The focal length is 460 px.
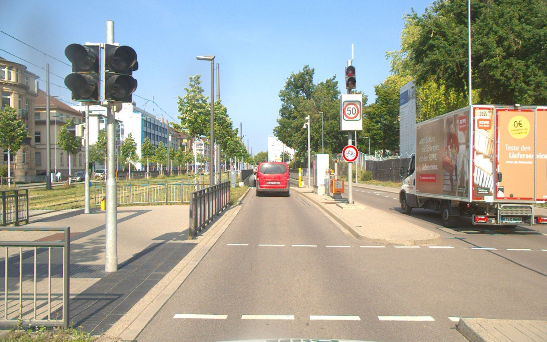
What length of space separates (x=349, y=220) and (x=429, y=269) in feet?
17.7

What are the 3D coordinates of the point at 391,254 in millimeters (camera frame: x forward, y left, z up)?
(8241, -2035, -1475)

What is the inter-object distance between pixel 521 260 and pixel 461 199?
3.63m

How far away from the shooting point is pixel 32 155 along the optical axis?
2901 inches

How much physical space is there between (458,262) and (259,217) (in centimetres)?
749

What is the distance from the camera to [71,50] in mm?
6249

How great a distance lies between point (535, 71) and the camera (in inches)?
1176

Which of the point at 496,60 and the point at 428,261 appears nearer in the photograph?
the point at 428,261

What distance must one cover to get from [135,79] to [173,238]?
13.5ft

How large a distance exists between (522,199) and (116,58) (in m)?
9.32

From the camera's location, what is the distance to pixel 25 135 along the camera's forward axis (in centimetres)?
3202

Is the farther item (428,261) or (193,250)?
(193,250)

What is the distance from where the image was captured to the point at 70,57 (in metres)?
6.18

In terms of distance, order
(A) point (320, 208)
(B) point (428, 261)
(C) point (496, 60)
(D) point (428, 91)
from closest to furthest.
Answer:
(B) point (428, 261) < (A) point (320, 208) < (C) point (496, 60) < (D) point (428, 91)

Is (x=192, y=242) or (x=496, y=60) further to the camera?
(x=496, y=60)

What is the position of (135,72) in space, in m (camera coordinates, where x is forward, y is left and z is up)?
(6.44, 2.00, 1.28)

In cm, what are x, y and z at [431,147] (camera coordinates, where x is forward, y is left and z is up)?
(1365, -457, 58)

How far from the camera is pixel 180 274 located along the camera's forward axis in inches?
257

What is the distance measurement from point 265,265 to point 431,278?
248cm

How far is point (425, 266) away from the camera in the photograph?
728 centimetres

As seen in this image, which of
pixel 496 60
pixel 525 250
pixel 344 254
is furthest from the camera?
pixel 496 60

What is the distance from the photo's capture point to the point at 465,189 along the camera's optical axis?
37.4ft

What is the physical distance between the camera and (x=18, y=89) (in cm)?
6612
